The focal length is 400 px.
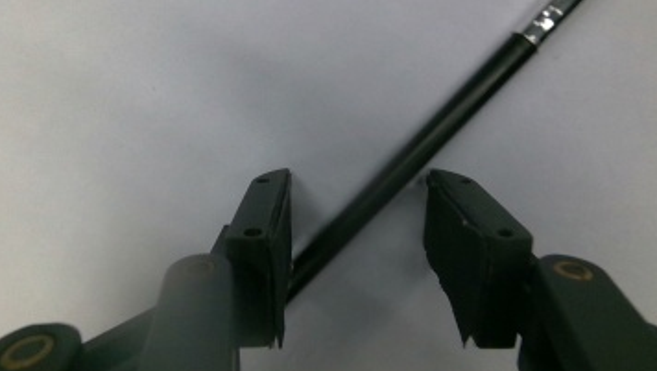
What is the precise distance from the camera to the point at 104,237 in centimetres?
11.1

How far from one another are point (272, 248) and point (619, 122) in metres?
0.092

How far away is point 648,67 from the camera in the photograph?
9.7 centimetres

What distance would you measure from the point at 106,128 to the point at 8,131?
0.088 feet

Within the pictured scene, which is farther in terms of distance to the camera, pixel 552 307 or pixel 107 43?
pixel 107 43

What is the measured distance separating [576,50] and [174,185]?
4.20 inches

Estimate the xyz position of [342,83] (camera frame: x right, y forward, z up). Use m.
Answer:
(0.003, 0.099, 0.025)

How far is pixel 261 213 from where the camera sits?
2.91 inches

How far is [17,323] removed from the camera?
0.390ft

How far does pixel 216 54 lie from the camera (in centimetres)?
9.8

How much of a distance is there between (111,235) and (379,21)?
0.091m

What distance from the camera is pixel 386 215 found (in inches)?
4.23

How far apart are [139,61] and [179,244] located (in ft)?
0.162

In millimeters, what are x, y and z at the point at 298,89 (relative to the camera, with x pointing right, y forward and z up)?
(-8, 100, 24)

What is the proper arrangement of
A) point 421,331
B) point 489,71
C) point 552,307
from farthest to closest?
point 421,331
point 489,71
point 552,307

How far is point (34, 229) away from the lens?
11.1 cm

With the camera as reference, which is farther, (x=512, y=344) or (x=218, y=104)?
(x=218, y=104)

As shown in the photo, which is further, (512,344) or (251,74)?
(251,74)

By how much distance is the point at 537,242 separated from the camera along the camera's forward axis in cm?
10.8

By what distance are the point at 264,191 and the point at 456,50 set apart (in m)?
0.057

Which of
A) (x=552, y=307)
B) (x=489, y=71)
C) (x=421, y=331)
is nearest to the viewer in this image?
(x=552, y=307)

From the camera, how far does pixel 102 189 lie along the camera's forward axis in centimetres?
10.7

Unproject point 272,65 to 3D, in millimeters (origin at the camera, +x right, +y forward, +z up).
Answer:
(-14, 98, 30)
